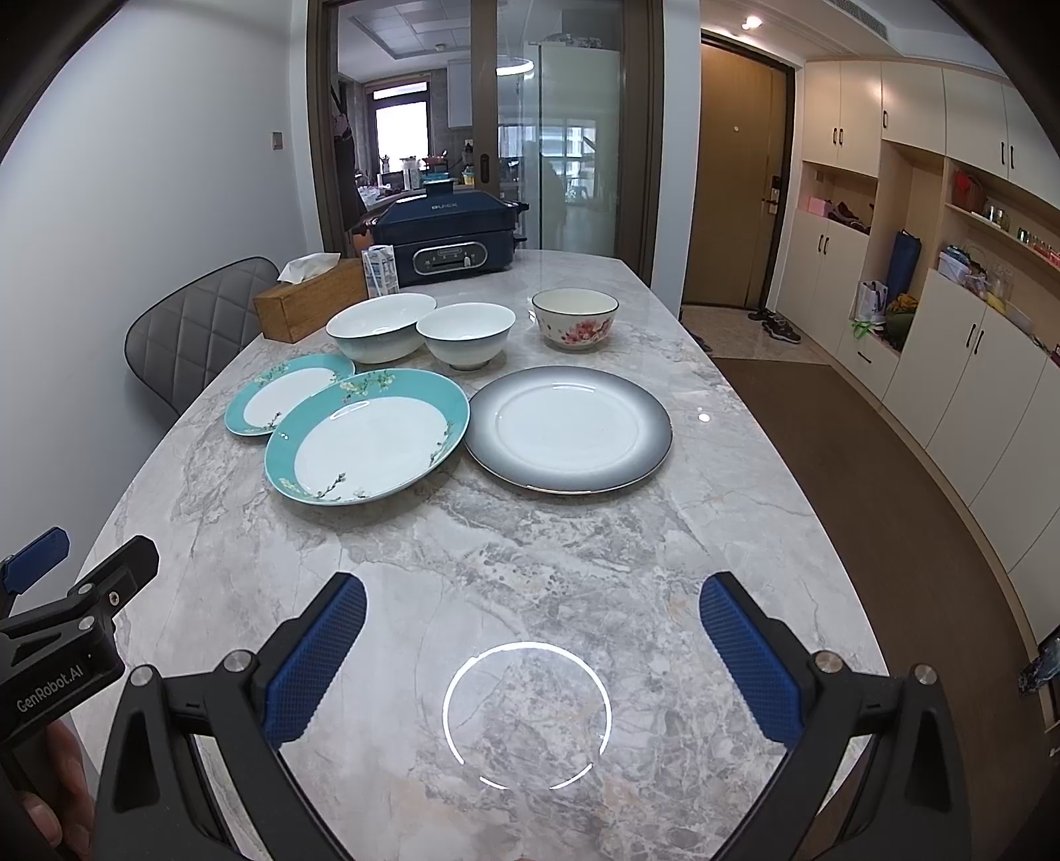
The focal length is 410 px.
Query: Which one is less deep in the scene, the wooden box or the teal-rimmed plate at pixel (355, 444)?
Result: The teal-rimmed plate
Query: Does the floral bowl at pixel (576, 318) measure less than 8 cm from side to side?
Result: Nope
Query: Need depth of the floral bowl at pixel (576, 318) from the camera.
Result: Around 47.1 cm
Query: Give me the range from the camera to the large white bowl at pixel (462, 327).
Result: Around 50.8 cm
